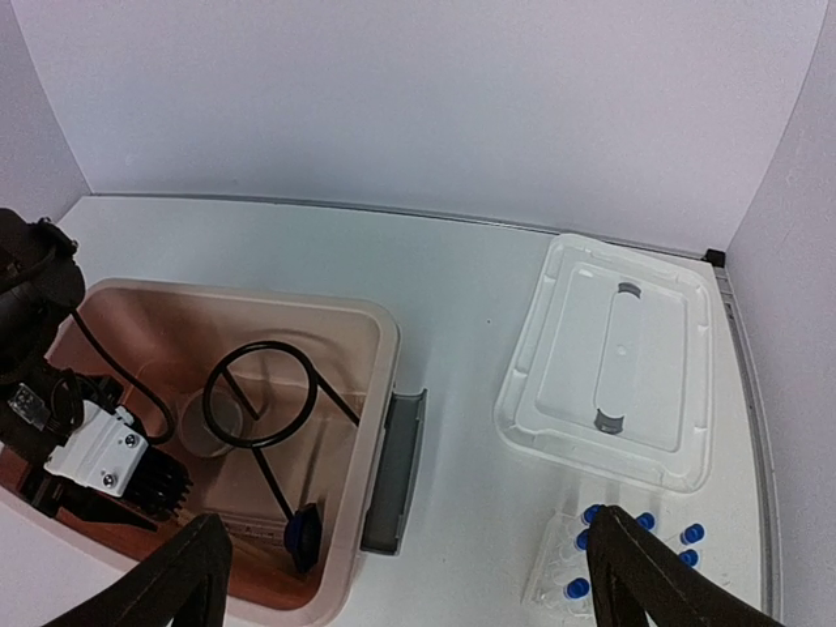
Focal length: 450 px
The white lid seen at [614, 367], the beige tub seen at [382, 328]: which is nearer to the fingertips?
the beige tub
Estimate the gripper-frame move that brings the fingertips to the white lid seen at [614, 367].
right by 21.4 cm, down by 14.8 cm and forward by 29.2 cm
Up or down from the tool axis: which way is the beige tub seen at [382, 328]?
down
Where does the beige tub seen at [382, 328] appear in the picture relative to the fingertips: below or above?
above
